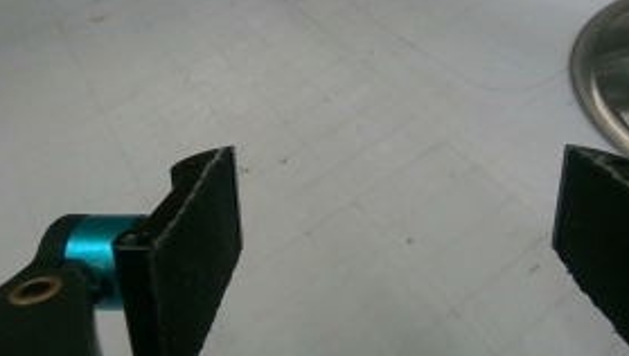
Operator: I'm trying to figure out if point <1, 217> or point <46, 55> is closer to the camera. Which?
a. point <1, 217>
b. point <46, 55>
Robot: a
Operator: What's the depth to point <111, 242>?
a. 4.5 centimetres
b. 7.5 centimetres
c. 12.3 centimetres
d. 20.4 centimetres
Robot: b
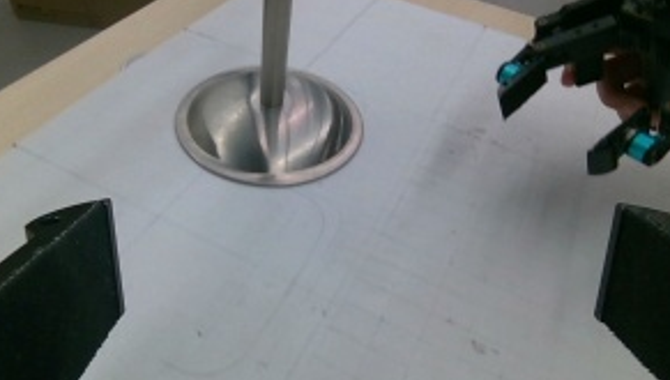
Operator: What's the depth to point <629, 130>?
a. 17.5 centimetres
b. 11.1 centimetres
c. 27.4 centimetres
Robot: c
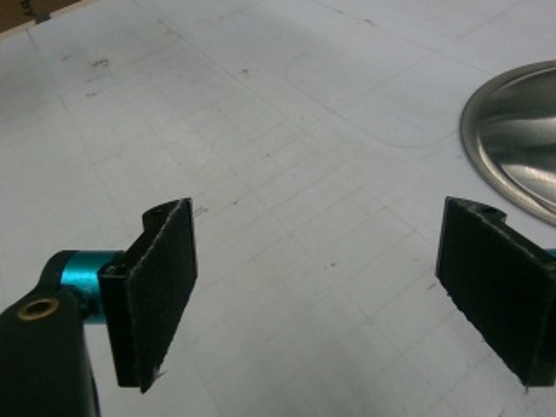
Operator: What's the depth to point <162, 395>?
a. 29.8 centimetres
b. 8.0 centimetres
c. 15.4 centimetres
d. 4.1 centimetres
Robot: c
